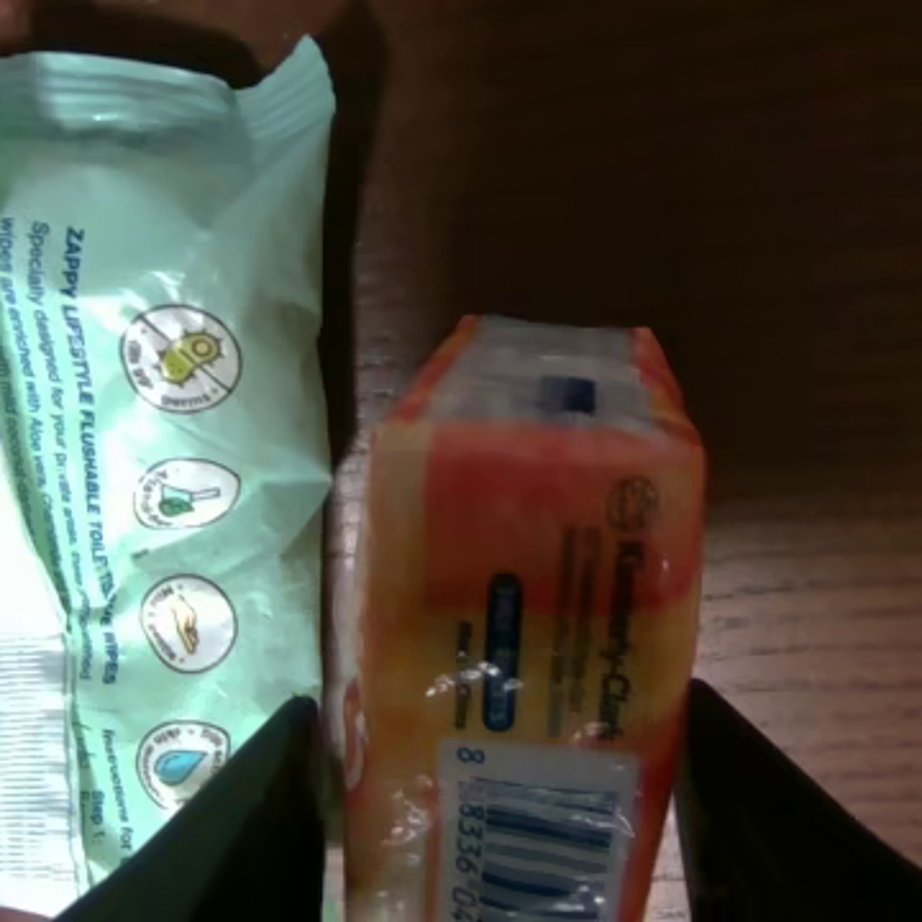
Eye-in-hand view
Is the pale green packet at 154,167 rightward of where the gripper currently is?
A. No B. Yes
A

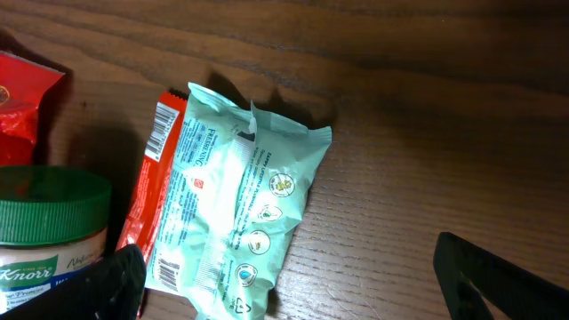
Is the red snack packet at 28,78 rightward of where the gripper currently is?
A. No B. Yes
A

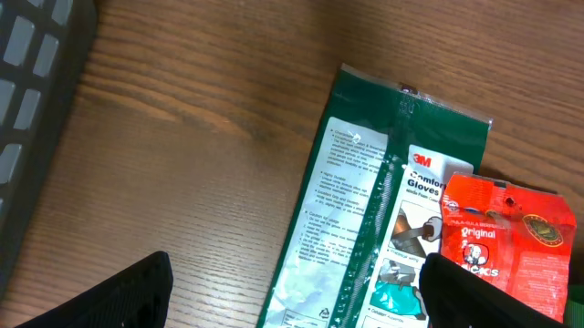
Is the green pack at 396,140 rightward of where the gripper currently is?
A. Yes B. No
A

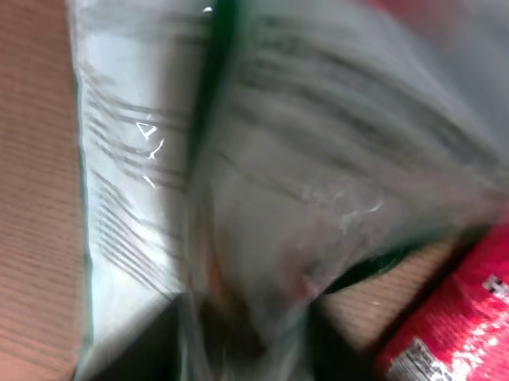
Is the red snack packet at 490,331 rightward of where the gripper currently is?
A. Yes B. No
A

